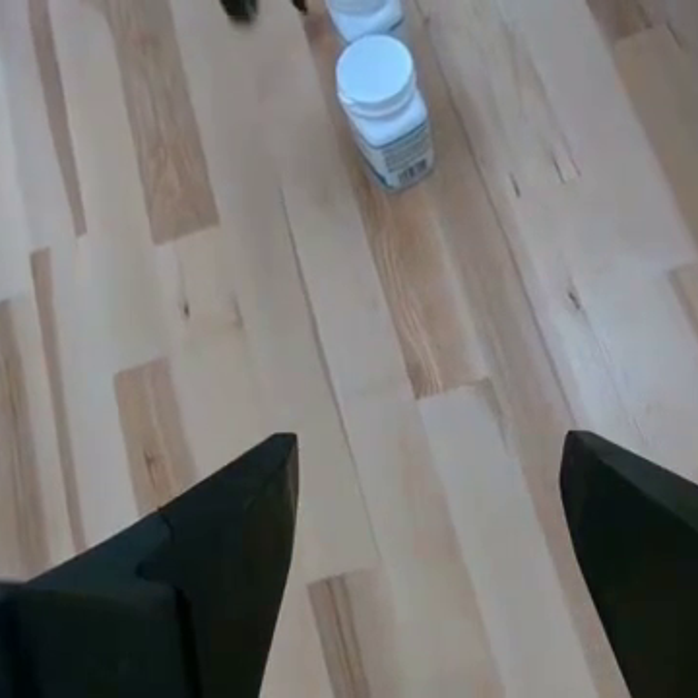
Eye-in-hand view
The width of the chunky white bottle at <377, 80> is 4.0cm.
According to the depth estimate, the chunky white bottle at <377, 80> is 31.8cm from the camera.
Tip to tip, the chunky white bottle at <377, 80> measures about 8.7cm.
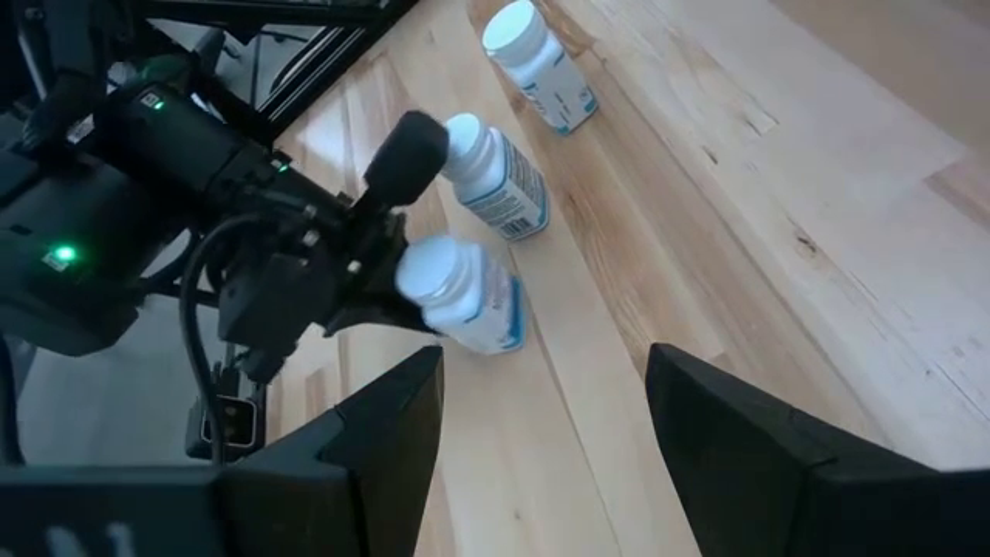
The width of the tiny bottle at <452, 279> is 5.2cm.
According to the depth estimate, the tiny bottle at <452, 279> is 26.9cm from the camera.
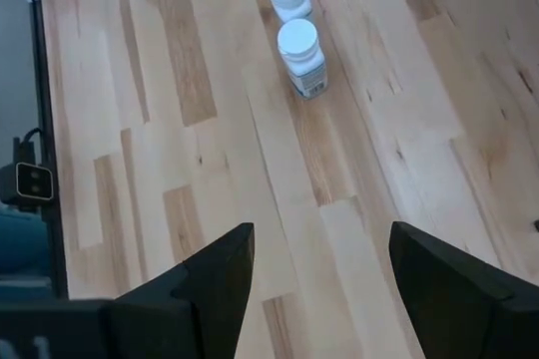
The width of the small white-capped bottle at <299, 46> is 4.0cm.
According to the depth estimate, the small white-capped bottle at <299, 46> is 31.7cm from the camera.
